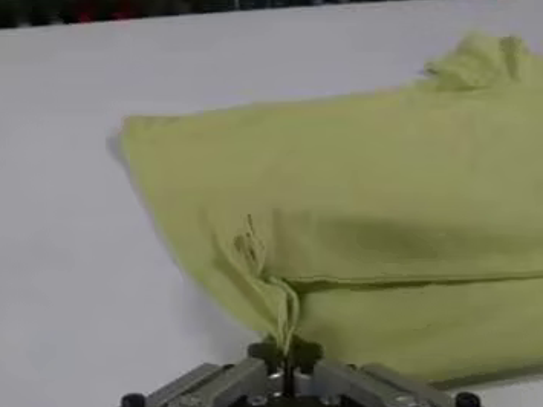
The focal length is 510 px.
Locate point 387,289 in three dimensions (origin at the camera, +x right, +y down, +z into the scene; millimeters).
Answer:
(61, 46, 266)

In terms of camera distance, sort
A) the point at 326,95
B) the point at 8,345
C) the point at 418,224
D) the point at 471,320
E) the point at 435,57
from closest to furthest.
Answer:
the point at 8,345 < the point at 471,320 < the point at 418,224 < the point at 326,95 < the point at 435,57

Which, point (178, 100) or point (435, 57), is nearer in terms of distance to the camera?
point (178, 100)

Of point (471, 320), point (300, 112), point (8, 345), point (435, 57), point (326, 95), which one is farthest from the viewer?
point (435, 57)

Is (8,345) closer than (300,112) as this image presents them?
Yes

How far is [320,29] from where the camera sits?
56.9 centimetres

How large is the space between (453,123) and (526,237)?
0.13 metres

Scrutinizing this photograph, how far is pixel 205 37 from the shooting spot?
532 mm

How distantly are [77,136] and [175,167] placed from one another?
3.57 inches

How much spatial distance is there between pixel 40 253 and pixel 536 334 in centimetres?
26.9

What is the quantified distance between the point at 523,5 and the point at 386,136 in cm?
45.1

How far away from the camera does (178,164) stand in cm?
34.0

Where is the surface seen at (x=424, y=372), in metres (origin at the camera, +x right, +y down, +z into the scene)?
(0.073, 0.081, 0.239)

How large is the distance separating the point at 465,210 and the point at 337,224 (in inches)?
3.35

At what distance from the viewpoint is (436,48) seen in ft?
1.81

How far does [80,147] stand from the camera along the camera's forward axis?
0.36 m

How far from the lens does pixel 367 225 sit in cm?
29.4

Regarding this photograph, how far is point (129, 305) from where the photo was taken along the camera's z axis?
9.91 inches

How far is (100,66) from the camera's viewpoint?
0.47 m

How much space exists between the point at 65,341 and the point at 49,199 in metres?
0.11

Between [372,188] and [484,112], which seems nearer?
[372,188]

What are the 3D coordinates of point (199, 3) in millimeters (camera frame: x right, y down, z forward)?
(-166, -457, 1173)

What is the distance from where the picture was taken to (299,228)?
287 millimetres
